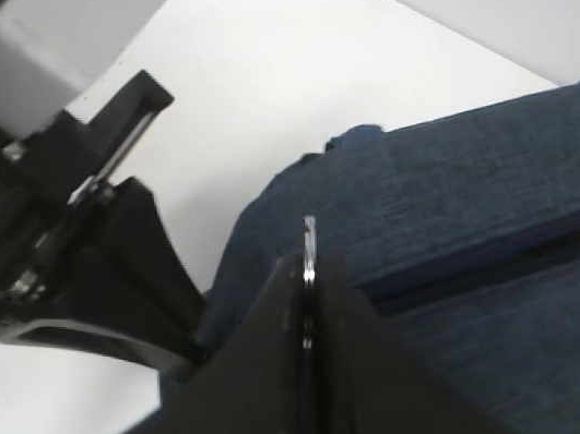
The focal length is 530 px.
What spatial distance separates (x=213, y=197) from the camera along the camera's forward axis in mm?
415

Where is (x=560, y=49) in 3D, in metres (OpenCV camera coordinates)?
(0.262, -0.162, 0.503)

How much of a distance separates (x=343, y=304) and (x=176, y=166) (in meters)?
0.354

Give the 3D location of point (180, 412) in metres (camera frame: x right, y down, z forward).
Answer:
(-0.013, 0.024, 0.067)

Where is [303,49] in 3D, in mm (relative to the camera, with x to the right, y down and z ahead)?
(13, -167, 525)

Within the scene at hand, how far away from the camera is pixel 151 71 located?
0.491 metres

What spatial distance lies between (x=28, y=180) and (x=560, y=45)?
50.0 cm

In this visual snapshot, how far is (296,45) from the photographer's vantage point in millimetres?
528

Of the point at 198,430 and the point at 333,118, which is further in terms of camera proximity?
the point at 333,118

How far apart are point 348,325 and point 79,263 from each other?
13.2 cm

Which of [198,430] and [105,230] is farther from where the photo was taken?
[105,230]

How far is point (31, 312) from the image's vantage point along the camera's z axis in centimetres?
18.2

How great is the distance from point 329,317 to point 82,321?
0.403 feet

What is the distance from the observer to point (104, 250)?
19.9 centimetres

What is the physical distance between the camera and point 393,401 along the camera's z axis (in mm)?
68

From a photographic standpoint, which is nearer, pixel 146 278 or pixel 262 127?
pixel 146 278

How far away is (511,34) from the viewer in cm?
52.1

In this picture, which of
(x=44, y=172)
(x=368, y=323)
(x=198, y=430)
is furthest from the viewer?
(x=44, y=172)

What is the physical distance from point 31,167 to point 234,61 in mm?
365

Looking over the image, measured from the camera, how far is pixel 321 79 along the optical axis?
501 millimetres

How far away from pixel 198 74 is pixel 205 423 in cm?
46.3

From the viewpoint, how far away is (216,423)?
0.064 meters

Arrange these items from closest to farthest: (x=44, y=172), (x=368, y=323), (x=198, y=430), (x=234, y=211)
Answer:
(x=198, y=430) → (x=368, y=323) → (x=44, y=172) → (x=234, y=211)
